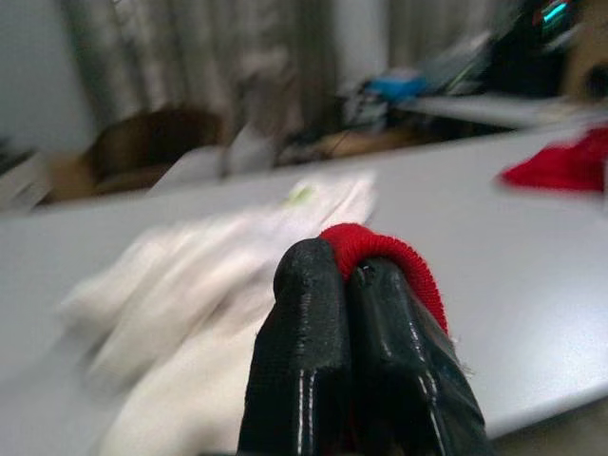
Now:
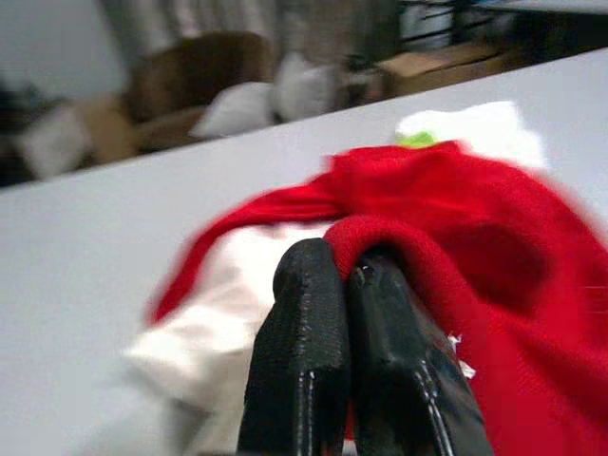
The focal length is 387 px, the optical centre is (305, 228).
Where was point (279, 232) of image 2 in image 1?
[178, 237]
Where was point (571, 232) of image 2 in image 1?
hidden
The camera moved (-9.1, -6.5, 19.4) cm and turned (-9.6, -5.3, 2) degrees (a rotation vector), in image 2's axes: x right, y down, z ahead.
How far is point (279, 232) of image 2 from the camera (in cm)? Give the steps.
Match in image 1: (178, 237)
Lens distortion: small
With the camera's turn undone = (178, 237) rotated by (9.6, 5.3, -2) degrees = (215, 176)
Parallax in x = 215 - 279 = -64 px
Pixels from centre = 215 - 305 = -90 px
Depth = (focal length * move right - pixels from centre * move ahead) / parallax = (387 * (-9.1) - (-90) * 19.4) / (-64) = (-3521.7 - (-1746)) / (-64) = -1775.7 / (-64) = 27.7 cm
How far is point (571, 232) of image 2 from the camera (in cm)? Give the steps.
Match in image 1: hidden, so can't triangulate
Depth by eye ~ 22.1 cm
